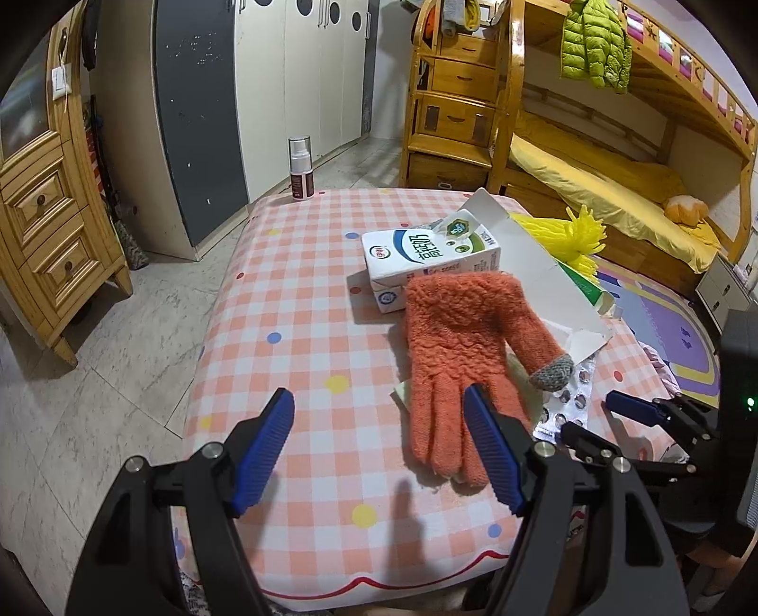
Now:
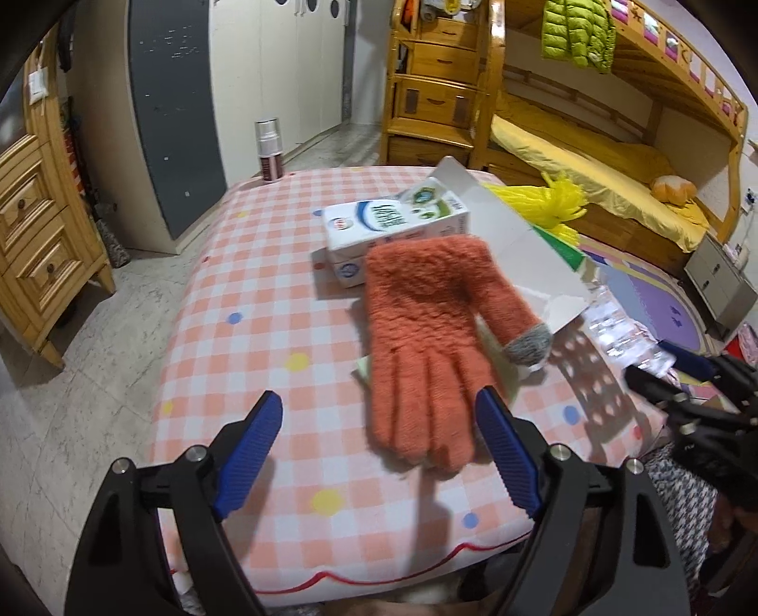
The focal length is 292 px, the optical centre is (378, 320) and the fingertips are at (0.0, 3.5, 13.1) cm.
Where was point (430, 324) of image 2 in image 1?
[465, 353]
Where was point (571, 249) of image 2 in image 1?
[590, 284]
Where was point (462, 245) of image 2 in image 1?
[496, 281]
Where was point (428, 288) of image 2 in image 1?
[463, 320]
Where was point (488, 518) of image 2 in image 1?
[509, 528]
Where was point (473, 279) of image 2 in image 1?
[505, 313]
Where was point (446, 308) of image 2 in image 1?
[479, 338]
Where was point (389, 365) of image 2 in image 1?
[427, 390]
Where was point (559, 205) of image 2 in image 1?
[581, 241]
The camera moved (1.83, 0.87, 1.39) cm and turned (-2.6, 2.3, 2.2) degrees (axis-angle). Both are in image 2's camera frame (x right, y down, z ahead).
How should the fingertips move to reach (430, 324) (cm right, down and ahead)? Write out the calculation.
Match in image 1: (465, 353)
Lens distortion: too large to triangulate
Estimated depth ≈ 17.1 cm
Right of the camera = (x - centre x) · depth / focal length = (430 - 378) · 17.1 / 292 = 3.0 cm
Down from the camera = (y - centre y) · depth / focal length = (324 - 320) · 17.1 / 292 = 0.2 cm
Offset = (right, down, depth) - fingertips = (3.0, 0.2, 17.1) - (0.0, 3.5, 13.1) = (3.0, -3.3, 4.0) cm
Between the fingers? no
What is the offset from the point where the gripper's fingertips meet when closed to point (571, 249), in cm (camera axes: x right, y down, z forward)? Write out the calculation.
Match in image 1: (590, 284)
Lens distortion: too large to triangulate
Estimated depth ≈ 18.0 cm
Right of the camera ≈ 14.5 cm
Down from the camera ≈ -5.3 cm
Offset = (right, down, depth) - fingertips = (14.5, -5.3, 18.0) - (0.0, 3.5, 13.1) = (14.5, -8.8, 4.9) cm
Between the fingers? no
